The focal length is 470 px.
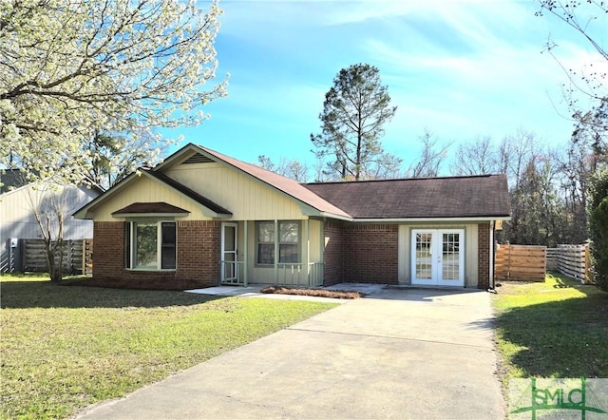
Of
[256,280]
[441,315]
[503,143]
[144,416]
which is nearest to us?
[144,416]

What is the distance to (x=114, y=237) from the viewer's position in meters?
16.6

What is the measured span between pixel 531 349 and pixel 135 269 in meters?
13.2

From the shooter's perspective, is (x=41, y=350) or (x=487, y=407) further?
(x=41, y=350)

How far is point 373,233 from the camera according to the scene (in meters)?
17.2

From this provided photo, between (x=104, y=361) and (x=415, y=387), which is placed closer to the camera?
(x=415, y=387)

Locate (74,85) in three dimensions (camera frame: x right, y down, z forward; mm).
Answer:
(-3870, -2107, 7891)

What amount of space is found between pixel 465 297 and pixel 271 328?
7066 mm

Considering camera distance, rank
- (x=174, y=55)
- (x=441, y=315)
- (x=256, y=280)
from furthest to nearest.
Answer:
(x=256, y=280) > (x=441, y=315) > (x=174, y=55)

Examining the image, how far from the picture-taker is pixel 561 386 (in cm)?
521

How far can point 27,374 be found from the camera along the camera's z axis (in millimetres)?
5605

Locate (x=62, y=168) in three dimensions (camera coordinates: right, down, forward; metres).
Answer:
(-4.35, -0.74, 8.42)

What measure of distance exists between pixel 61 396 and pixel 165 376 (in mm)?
1119

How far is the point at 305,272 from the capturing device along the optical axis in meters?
15.3

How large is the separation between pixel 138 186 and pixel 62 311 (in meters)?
6.81

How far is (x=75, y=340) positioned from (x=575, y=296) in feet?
39.5

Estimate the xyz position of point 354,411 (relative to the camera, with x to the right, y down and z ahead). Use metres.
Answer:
(0.49, 1.94, 4.49)

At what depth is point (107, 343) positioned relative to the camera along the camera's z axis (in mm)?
7215

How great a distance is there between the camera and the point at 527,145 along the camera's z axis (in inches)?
1391

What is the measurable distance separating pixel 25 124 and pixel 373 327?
6.98m

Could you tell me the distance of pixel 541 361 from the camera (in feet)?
20.4

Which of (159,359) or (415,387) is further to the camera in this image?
(159,359)

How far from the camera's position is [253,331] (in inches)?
323
